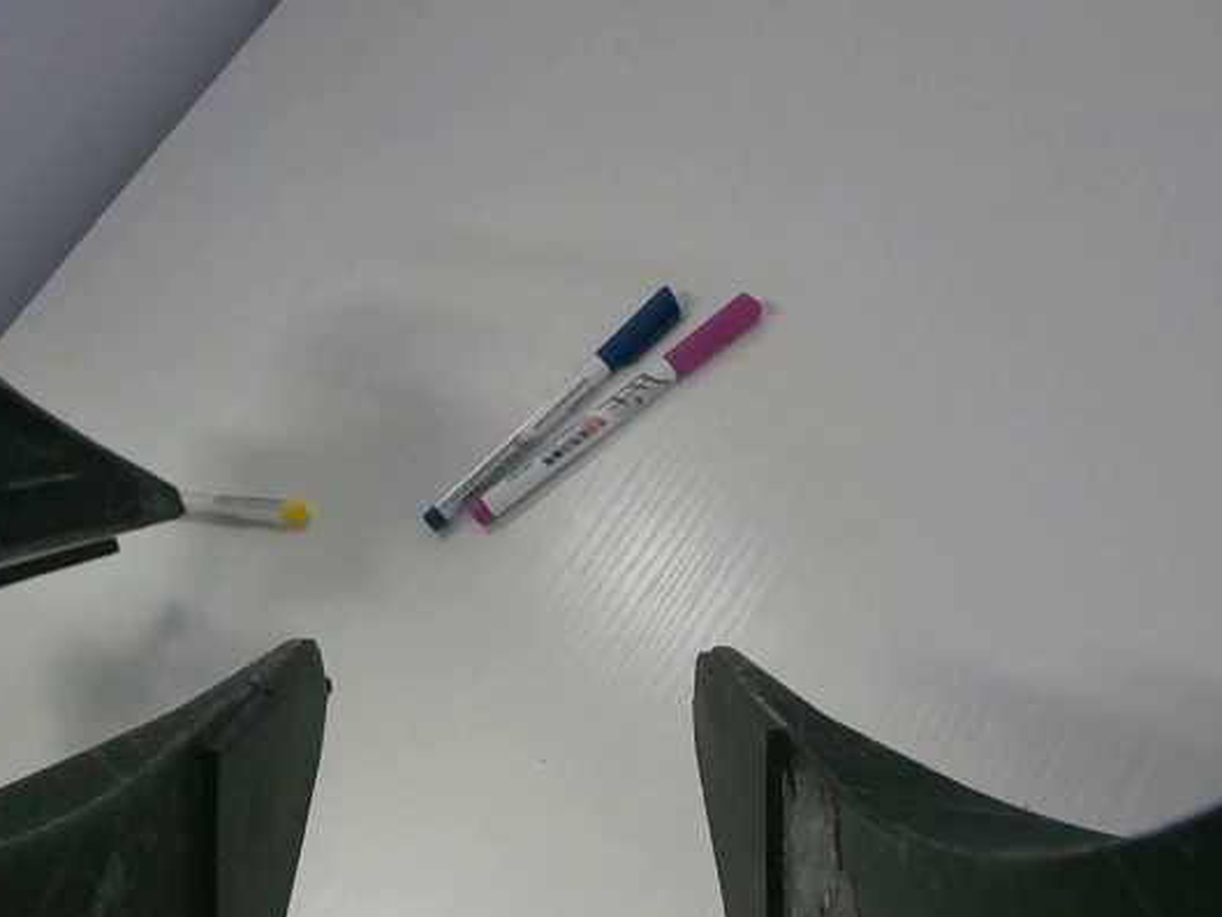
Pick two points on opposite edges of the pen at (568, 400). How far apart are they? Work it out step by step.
Real size ≈ 13.8 cm
Endpoints: (433, 529), (674, 299)
Size in the image = √((674 - 433)² + (529 - 299)²) = 333 px
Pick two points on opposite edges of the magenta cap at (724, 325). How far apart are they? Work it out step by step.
Real size ≈ 4.2 cm
Endpoints: (672, 367), (758, 300)
Size in the image = √((758 - 672)² + (367 - 300)²) = 109 px
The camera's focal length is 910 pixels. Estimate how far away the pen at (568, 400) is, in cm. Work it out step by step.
Distance from the camera = focal length · real size / size in the image = 910 · 13.8 / 333 = 37.7 cm
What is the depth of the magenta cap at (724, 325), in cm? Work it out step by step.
Distance from the camera = focal length · real size / size in the image = 910 · 4.2 / 109 = 35.1 cm
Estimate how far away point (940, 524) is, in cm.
29.3
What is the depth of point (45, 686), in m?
0.45
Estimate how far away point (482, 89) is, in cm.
52.4
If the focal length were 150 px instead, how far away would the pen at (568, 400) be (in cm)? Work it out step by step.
Distance from the camera = focal length · real size / size in the image = 150 · 13.8 / 333 = 6.2 cm
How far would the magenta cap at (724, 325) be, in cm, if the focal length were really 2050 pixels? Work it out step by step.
Distance from the camera = focal length · real size / size in the image = 2050 · 4.2 / 109 = 79.0 cm
